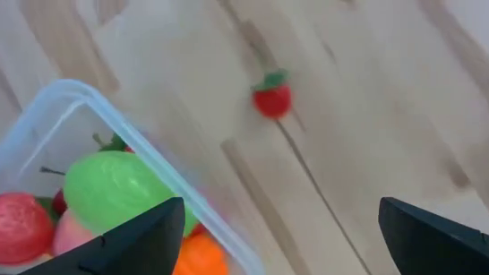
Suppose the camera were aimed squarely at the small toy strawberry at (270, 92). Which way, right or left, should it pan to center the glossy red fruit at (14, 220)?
left

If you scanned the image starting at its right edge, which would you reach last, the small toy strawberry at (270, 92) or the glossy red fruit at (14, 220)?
the glossy red fruit

